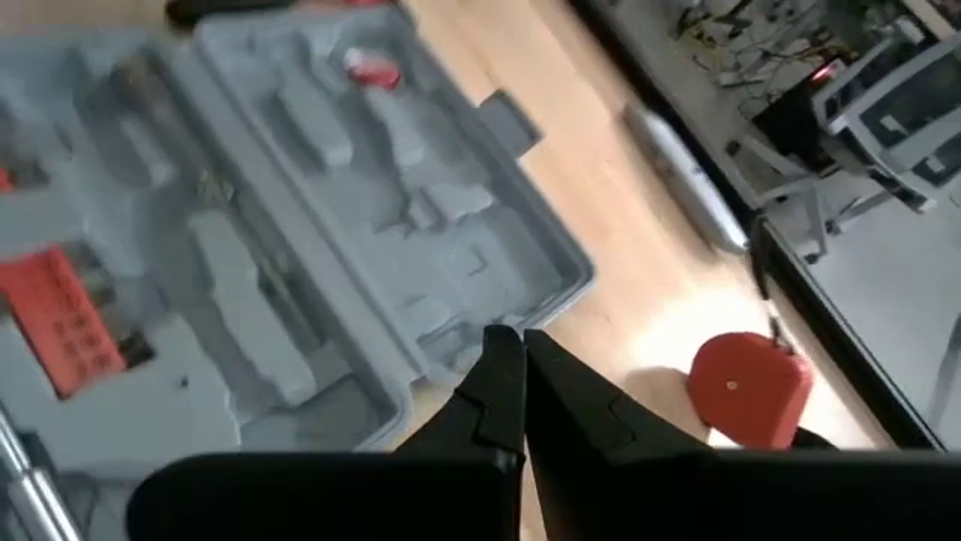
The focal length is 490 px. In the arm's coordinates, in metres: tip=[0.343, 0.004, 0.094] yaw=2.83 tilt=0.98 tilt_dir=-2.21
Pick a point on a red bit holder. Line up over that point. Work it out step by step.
Red bit holder: pixel (41, 286)
Spot straight below the gripper: (394, 438)
Error right in the image ≈ -0.122 m
Error up in the image ≈ 0.034 m
Image right, in the arm's axes = (cos(yaw), sin(yaw)) = (cos(2.83), sin(2.83)) = (-0.952, 0.307)
Image up, in the arm's axes = (-sin(yaw), cos(yaw)) = (-0.307, -0.952)
Move = error right * image right + error up * image up = -0.122 * (-0.952, 0.307) + 0.034 * (-0.307, -0.952) = (0.106, -0.070) m
Goal = tip + move = (0.343, 0.004) + (0.106, -0.070) = (0.449, -0.066) m
Distance to move = sqrt(0.106^2 + (-0.070)^2) = 0.127 m
Already lined up (within 0.02 m)? 0.127 >= 0.02, so no
